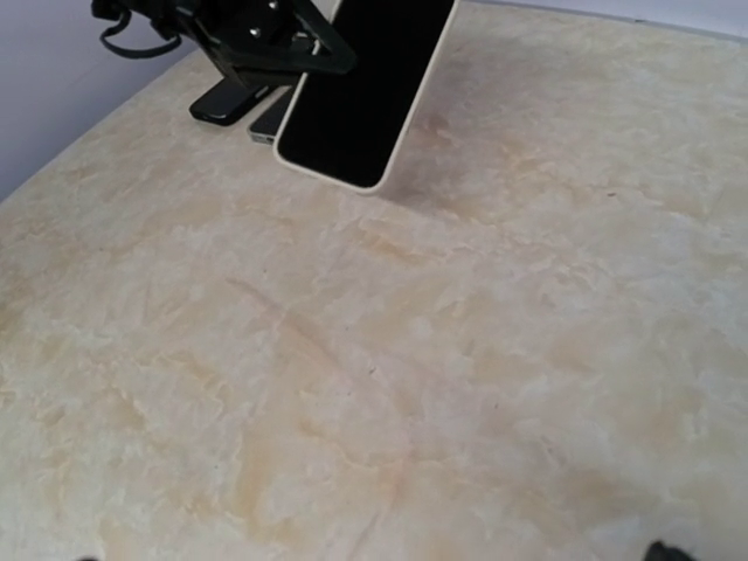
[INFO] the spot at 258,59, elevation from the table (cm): 13
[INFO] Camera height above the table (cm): 27
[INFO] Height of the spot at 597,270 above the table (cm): 0
